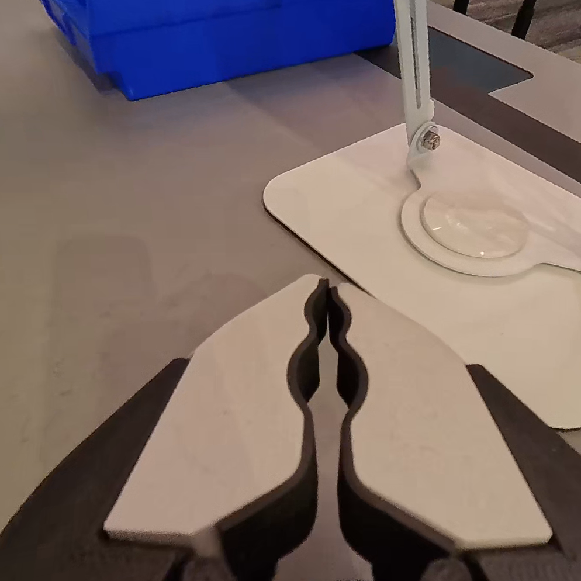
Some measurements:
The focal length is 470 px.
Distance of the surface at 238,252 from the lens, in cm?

~26.8 cm

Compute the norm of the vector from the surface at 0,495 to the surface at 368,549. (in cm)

~16.1 cm

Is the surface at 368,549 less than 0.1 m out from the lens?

yes

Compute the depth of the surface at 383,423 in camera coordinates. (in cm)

~8.0 cm

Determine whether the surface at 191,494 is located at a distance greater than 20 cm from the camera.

no

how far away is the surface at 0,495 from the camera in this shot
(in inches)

~7.0 in

